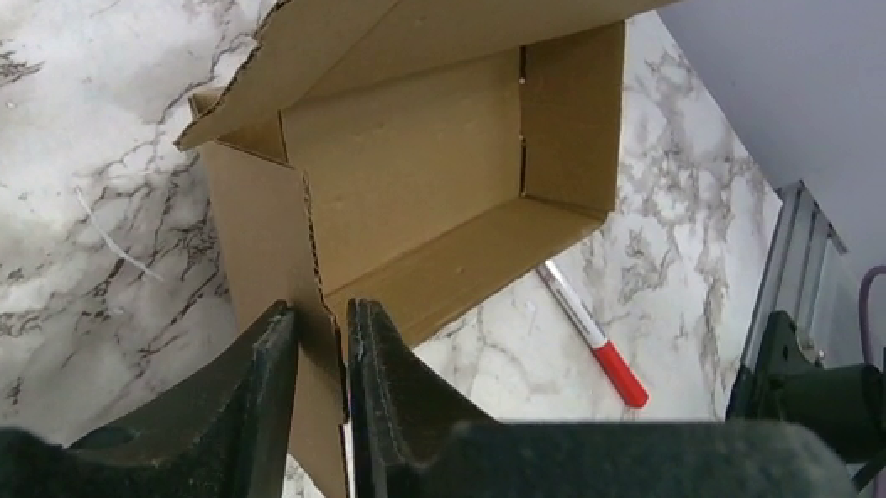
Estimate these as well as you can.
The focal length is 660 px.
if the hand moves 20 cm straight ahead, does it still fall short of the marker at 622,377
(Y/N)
N.

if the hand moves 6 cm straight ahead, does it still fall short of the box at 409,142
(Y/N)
Y.

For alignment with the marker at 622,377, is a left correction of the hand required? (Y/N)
N.

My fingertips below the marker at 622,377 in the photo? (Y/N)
N.

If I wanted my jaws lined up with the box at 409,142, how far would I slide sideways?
Right 0.030 m.

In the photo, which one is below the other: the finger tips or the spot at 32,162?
The finger tips.

